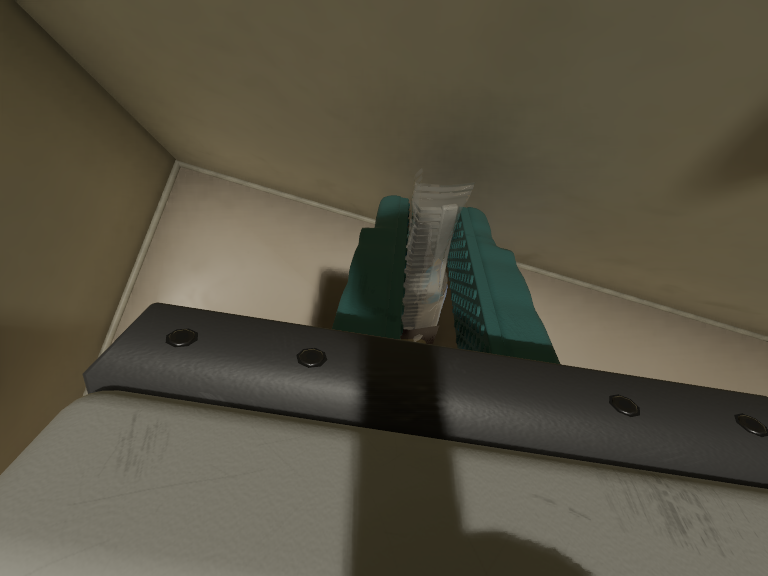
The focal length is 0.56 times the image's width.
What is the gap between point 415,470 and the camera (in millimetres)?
54

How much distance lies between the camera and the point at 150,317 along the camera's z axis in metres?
0.073

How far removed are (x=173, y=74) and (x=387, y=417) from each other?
173 mm

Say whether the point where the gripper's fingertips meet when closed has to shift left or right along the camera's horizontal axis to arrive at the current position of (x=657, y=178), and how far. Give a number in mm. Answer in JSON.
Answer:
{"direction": "right", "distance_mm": 71}

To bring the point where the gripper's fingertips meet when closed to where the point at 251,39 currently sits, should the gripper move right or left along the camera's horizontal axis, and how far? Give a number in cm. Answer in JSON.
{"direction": "left", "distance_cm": 5.9}

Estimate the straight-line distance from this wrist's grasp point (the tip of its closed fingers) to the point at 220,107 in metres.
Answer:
0.104

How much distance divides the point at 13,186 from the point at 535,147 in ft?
0.661

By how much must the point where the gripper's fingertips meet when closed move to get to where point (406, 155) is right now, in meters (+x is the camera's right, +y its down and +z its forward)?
(-0.009, -0.030, -0.001)

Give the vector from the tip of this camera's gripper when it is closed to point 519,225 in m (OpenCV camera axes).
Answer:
(0.049, -0.007, 0.036)

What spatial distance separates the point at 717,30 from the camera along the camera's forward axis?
88 mm

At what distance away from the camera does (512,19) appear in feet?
0.330

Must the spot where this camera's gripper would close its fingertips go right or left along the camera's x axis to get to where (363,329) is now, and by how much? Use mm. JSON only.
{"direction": "left", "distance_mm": 23}

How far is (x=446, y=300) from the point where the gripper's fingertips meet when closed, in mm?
101

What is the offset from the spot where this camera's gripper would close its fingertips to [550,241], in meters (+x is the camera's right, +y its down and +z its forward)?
(0.068, 0.000, 0.045)

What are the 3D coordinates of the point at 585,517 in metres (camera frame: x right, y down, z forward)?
(0.024, 0.027, 0.051)

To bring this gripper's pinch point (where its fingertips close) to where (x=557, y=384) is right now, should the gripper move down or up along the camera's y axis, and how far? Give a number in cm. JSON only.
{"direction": "down", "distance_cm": 4.0}

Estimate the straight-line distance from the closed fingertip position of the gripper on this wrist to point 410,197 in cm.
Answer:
4.9

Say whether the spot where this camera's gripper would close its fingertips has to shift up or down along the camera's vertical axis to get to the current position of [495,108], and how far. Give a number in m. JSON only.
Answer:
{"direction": "up", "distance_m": 0.030}

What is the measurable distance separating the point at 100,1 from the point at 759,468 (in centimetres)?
20.1

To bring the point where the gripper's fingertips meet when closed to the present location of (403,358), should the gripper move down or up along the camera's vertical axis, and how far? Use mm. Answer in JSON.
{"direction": "down", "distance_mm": 36}
